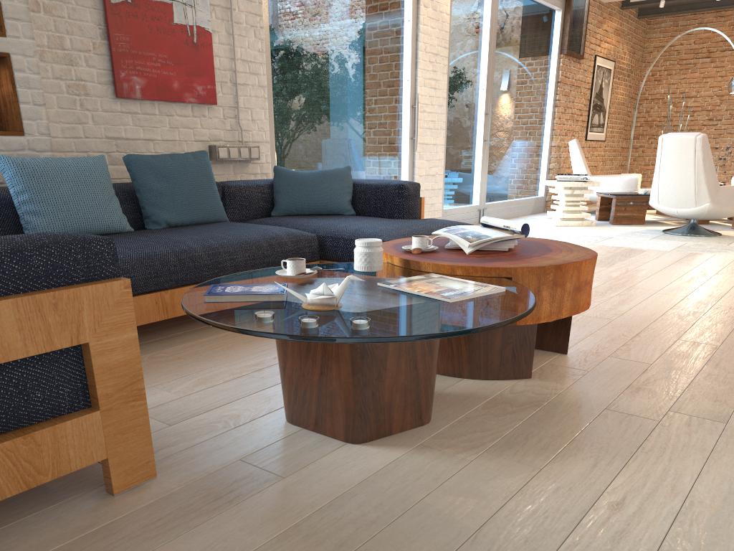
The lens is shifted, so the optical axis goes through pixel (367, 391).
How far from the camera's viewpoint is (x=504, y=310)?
171cm

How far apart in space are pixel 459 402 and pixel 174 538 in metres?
1.12

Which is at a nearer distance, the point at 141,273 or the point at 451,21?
the point at 141,273

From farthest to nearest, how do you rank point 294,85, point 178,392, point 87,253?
point 294,85, point 178,392, point 87,253

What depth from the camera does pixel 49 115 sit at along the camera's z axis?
3402mm

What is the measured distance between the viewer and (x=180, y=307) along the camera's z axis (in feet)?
9.43

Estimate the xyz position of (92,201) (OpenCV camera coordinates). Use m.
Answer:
(-1.34, -0.93, 3.05)

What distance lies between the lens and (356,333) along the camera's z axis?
4.87 ft

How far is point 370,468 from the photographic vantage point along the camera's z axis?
1723mm

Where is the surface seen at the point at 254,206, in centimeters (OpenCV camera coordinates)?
(-73, -121, 409)

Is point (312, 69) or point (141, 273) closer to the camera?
point (141, 273)

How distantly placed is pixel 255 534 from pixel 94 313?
626 mm

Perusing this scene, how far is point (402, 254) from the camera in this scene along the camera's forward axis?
2420mm

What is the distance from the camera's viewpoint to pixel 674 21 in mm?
10647

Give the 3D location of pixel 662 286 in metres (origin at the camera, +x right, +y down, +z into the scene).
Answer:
(1.92, -0.69, 4.07)

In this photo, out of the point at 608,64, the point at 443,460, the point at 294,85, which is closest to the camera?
the point at 443,460

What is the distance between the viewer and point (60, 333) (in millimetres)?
1378

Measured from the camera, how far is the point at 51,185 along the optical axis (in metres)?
2.92

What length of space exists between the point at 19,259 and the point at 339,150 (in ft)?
14.9

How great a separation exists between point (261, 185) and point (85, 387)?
117 inches

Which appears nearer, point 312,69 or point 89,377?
point 89,377

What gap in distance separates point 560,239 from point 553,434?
4867mm

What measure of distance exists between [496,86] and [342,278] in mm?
6344
